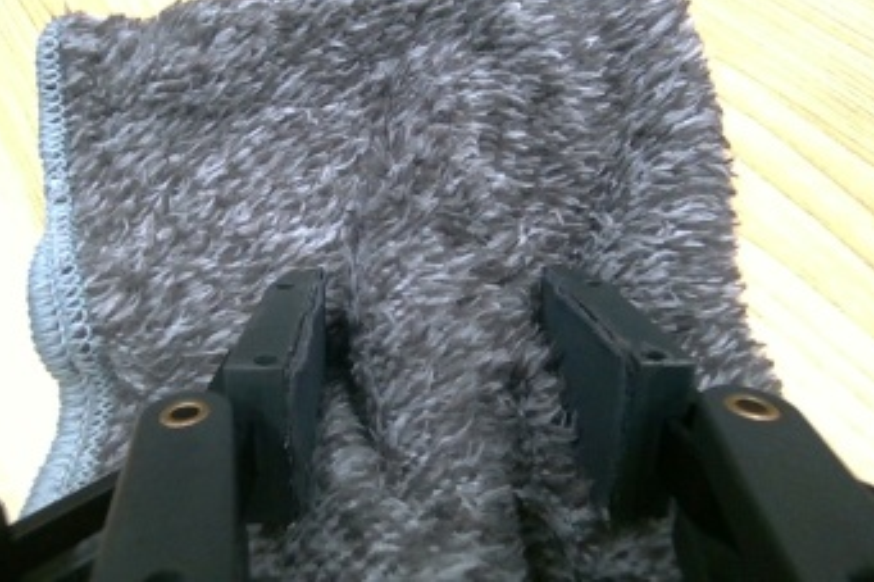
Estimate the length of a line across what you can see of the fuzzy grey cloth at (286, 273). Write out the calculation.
Real size ~ 12.8 cm
Edges: (32, 273), (736, 273)
Apparent size = 736 - 32 = 704 px
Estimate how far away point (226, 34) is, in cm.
12.7
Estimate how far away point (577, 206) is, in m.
0.107
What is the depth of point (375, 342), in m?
0.092
